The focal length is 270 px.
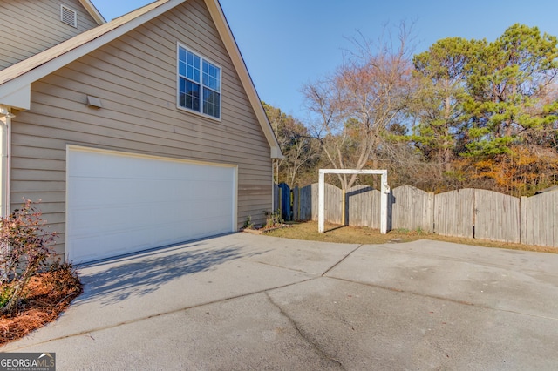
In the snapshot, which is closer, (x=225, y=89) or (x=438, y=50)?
(x=225, y=89)

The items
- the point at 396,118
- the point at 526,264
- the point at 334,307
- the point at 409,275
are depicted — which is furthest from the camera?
the point at 396,118

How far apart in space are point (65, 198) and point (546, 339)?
676 cm

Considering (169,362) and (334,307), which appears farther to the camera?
(334,307)

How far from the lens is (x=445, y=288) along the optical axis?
4.13 metres

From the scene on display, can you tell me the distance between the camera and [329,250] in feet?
21.7

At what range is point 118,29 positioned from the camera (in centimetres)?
526

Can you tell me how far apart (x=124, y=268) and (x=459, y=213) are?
9.15 metres

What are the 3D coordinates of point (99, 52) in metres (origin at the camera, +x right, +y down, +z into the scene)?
(-3.40, -2.52, 5.16)

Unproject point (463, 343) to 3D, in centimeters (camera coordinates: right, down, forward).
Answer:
(179, 153, 263)

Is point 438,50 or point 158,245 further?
point 438,50

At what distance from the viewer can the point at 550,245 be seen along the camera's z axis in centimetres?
734

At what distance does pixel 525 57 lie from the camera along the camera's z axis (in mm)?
12367

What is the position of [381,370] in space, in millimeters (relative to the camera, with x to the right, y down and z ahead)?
(835, 1510, 2217)

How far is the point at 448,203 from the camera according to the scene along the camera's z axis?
28.4 feet

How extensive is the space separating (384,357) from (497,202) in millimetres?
7811

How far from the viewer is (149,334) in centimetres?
270

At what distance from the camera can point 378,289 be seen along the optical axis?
4.07 m

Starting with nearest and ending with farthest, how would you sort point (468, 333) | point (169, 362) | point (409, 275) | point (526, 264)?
point (169, 362) < point (468, 333) < point (409, 275) < point (526, 264)

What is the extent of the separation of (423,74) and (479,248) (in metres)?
10.1

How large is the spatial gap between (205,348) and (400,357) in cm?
175

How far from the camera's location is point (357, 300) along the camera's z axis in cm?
363

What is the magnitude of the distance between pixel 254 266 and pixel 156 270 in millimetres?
1721
